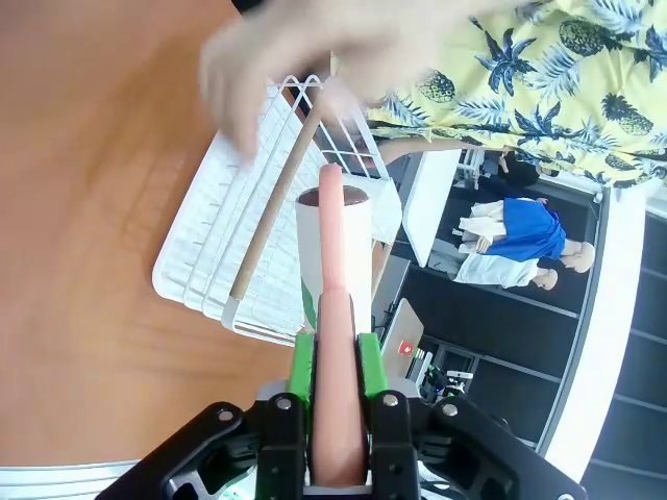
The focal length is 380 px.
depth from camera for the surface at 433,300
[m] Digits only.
4.815
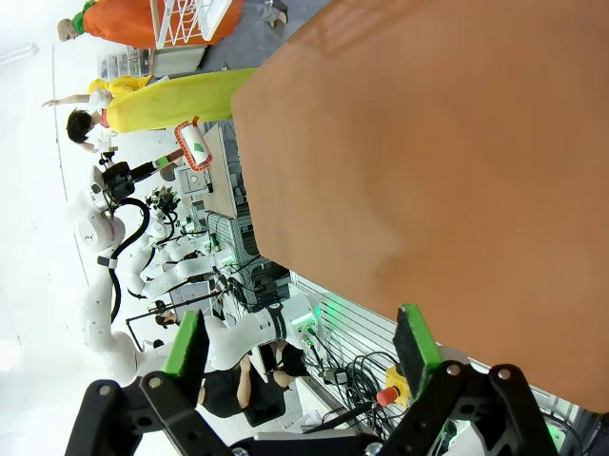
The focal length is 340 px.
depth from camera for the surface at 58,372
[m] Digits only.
2.791
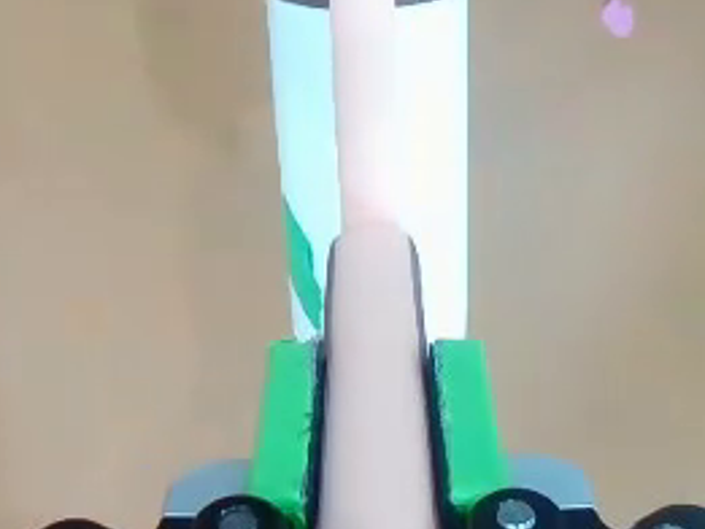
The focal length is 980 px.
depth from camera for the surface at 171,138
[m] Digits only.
0.322
